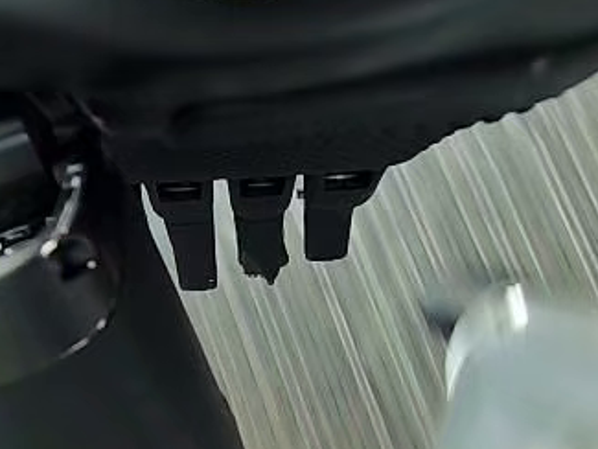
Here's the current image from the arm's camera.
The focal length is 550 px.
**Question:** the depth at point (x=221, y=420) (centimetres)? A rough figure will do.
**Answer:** The estimated depth of point (x=221, y=420) from the camera is 9cm.

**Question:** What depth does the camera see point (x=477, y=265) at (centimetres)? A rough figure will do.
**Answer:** The depth of point (x=477, y=265) is 65cm.

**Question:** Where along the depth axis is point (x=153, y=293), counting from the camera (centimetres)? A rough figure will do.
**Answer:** Relative to the camera, point (x=153, y=293) sits at a depth of 7cm.

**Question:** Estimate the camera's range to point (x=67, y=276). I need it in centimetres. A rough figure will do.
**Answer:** The distance between the lens and point (x=67, y=276) is 6cm.

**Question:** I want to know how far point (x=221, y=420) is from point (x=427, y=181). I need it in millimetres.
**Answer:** A straight line from point (x=221, y=420) to point (x=427, y=181) would be 609mm long.

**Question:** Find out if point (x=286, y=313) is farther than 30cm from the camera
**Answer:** yes

